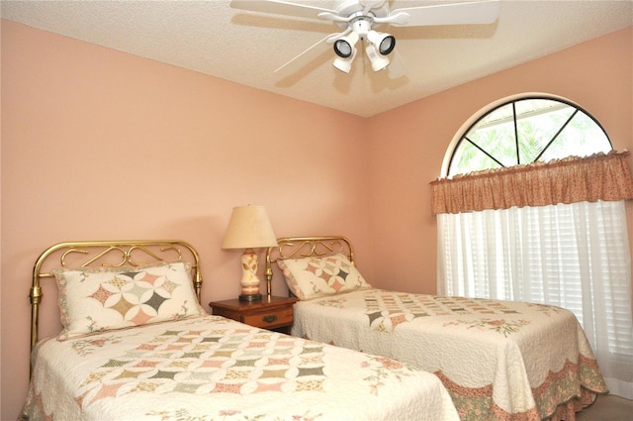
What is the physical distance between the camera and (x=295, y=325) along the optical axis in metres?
2.94

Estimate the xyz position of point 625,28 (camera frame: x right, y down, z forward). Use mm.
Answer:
(2142, -1261, 2660)

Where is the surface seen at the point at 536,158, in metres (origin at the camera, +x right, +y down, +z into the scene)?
(1.85, -0.43, 3.23)

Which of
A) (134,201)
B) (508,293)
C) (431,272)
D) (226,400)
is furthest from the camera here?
(431,272)

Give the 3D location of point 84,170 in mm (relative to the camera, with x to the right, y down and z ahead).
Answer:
(-1508, -257, 2496)

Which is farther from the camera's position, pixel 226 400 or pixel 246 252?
pixel 246 252

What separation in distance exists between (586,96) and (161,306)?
3.29 meters

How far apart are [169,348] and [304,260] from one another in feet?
5.46

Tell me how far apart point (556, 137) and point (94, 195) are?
350 centimetres

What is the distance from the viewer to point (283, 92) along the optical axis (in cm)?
360

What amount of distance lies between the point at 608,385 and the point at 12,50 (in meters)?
4.45

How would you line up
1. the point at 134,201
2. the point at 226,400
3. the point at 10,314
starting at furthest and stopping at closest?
the point at 134,201 → the point at 10,314 → the point at 226,400

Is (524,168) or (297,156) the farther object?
(297,156)

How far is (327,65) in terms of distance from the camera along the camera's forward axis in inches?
121

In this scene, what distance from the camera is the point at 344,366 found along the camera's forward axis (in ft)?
4.83

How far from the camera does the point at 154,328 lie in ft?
7.08

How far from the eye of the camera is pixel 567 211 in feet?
9.50

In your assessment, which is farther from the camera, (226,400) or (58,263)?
(58,263)

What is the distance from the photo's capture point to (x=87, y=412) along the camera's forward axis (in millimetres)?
1263

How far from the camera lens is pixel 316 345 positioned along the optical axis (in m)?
1.77

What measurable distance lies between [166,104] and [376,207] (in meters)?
2.41

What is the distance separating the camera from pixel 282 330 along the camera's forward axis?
3047mm

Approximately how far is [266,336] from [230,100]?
6.93ft
